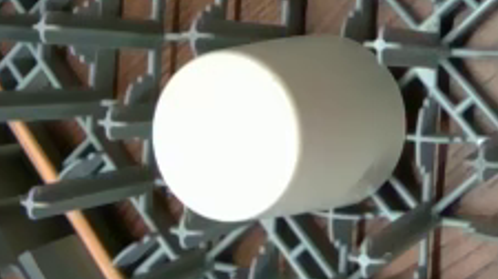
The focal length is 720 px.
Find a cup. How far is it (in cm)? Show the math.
Position in the image: (279, 127)
Endpoints: (262, 43), (293, 215)
Span in pixels = sqrt((293 - 262)^2 + (215 - 43)^2) = 175 px
Physical span: about 6.0 cm
Distance from the camera = focal length * physical span / span in pixels = 720 * 6.0 / 175 = 24.7 cm
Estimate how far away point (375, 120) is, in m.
0.276
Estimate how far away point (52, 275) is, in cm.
34.2
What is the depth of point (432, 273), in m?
0.326
